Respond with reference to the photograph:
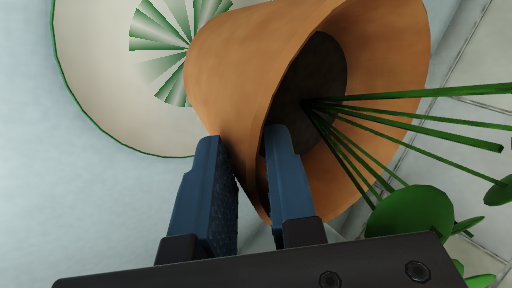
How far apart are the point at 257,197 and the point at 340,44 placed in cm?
10.6

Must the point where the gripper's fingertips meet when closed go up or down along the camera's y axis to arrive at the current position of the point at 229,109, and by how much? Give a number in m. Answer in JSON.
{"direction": "up", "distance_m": 0.023}

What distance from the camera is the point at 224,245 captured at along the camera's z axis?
0.10 meters

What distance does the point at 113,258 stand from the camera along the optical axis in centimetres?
27.7

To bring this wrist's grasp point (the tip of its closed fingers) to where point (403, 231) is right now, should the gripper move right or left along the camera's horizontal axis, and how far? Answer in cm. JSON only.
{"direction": "right", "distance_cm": 4.3}

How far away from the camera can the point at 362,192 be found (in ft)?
0.38

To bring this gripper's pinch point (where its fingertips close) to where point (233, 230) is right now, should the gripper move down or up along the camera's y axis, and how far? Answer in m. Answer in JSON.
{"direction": "down", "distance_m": 0.028}

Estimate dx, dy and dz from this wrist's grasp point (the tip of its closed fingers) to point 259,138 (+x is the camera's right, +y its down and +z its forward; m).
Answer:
(0.004, -0.010, -0.031)

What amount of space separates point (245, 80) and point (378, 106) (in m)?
0.11

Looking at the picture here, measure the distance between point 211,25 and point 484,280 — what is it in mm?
179

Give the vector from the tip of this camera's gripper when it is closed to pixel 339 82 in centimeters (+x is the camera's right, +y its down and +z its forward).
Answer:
(5.7, -4.8, 4.5)

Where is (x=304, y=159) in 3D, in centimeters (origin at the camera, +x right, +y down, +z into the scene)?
(3.3, 1.1, 18.5)

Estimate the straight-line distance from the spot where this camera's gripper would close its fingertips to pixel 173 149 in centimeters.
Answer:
12.9

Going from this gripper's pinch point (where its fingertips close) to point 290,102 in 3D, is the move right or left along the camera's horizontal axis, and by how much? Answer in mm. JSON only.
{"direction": "right", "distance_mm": 23}

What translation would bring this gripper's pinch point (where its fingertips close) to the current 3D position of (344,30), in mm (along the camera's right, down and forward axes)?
(51, -70, 15)

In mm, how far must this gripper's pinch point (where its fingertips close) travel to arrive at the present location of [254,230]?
299

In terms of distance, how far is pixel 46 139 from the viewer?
19.6 centimetres

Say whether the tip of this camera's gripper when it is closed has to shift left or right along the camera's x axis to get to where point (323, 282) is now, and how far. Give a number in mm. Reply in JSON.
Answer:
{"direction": "right", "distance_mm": 17}

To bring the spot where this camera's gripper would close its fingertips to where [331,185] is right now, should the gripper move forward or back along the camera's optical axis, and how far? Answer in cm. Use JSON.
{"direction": "forward", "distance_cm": 4.6}

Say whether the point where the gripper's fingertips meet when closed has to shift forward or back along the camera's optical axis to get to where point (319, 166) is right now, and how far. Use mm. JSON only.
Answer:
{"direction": "forward", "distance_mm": 53}
